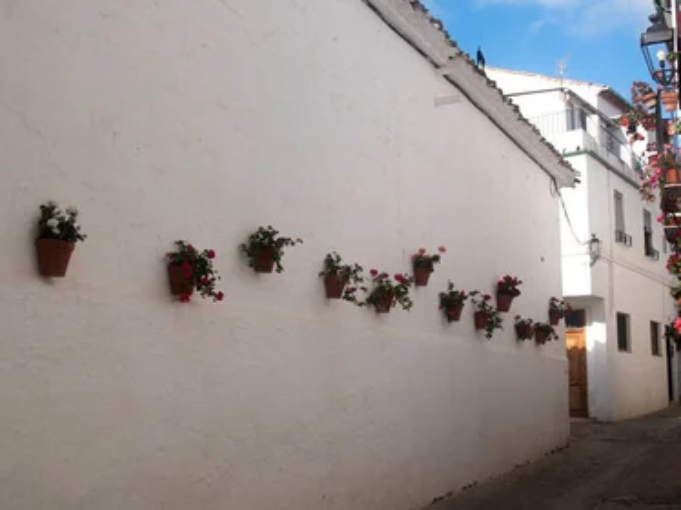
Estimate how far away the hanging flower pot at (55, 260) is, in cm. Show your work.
Endpoints: (34, 244), (76, 244)
Actual span ≈ 21.7 cm
Span in pixels = 76 − 34 = 42 px
Focal length ≈ 830 px
Depth = focal length × actual span / span in pixels = 830 × 21.7 / 42 = 428.8 cm
